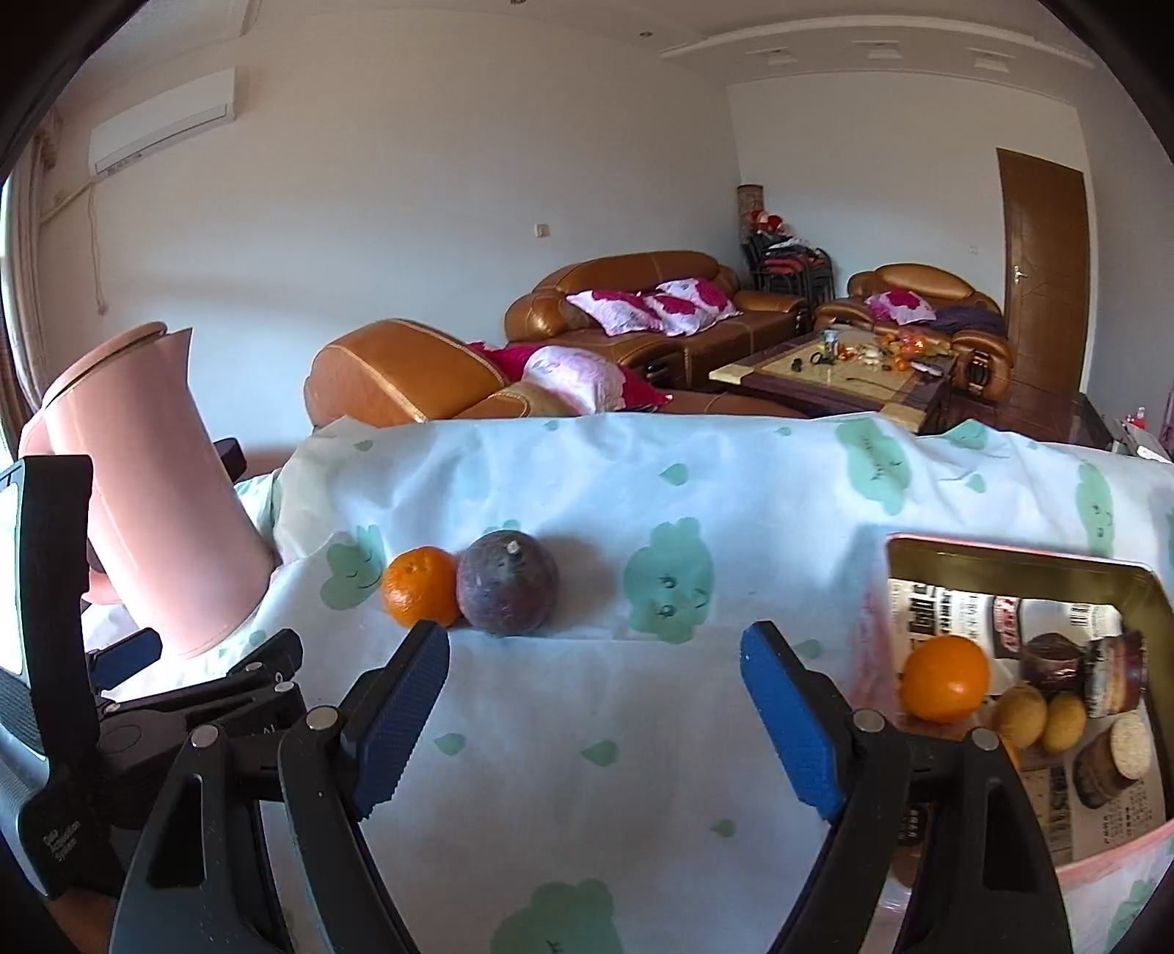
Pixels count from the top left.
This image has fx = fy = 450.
What's the range from the camera to the dark purple round fruit?
A: 13 cm
B: 40 cm
C: 28 cm
D: 19 cm
D
Tell me how wide the dark purple round fruit is.
A: 5 cm
B: 3 cm
A
Guess how far the orange at (947, 671) is from the lens.
A: 12 cm
B: 7 cm
A
